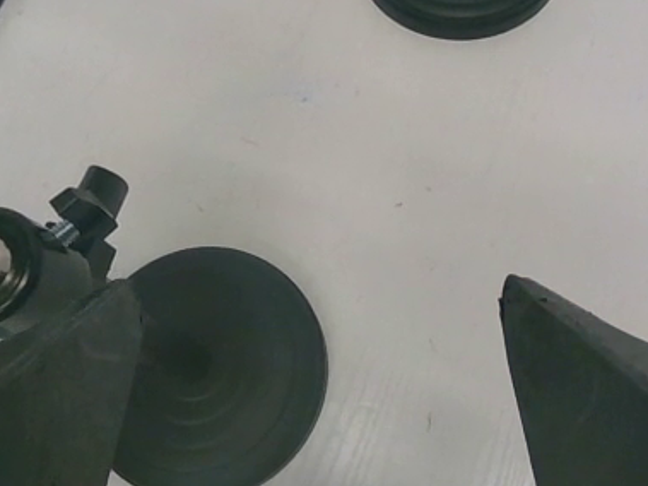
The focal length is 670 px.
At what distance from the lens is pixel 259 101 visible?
349 mm

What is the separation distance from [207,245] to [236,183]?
0.035 meters

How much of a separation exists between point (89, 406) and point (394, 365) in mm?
195

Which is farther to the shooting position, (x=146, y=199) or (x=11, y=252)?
(x=146, y=199)

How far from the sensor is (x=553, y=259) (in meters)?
0.306

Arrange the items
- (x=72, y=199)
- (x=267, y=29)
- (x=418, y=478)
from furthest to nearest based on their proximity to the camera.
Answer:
(x=267, y=29)
(x=418, y=478)
(x=72, y=199)

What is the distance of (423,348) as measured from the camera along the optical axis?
0.981ft

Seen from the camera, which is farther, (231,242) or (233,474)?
(231,242)

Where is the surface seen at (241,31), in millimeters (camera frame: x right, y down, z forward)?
(-46, -117, 365)

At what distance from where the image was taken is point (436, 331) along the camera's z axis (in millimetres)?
301

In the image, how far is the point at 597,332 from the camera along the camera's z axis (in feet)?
0.354

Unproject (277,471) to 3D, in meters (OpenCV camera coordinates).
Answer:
(-0.020, 0.097, 0.287)

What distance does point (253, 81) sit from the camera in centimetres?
35.4

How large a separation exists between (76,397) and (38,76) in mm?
308

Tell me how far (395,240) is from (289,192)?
0.058 meters

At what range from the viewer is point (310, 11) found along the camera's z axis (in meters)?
0.365

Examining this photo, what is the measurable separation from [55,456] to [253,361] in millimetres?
195

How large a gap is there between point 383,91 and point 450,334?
0.130 m

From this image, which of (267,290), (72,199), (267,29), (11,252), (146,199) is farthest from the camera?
(267,29)

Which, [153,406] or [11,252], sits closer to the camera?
[11,252]

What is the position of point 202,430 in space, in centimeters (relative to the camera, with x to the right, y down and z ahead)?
(-5.2, 8.1, 29.2)

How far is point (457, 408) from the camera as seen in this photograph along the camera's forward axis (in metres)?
0.289

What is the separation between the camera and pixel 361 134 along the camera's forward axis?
33.7cm
